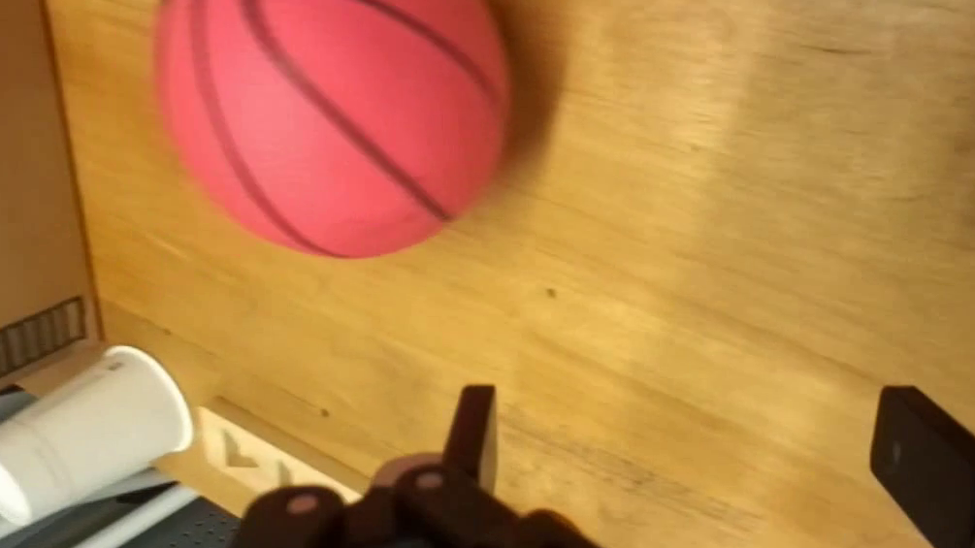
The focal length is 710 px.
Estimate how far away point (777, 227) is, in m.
0.27
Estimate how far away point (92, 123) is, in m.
0.43
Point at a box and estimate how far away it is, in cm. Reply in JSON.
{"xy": [10, 263], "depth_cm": 44.2}
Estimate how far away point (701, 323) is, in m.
0.30
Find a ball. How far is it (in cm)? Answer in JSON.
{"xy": [333, 64], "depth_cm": 21.7}
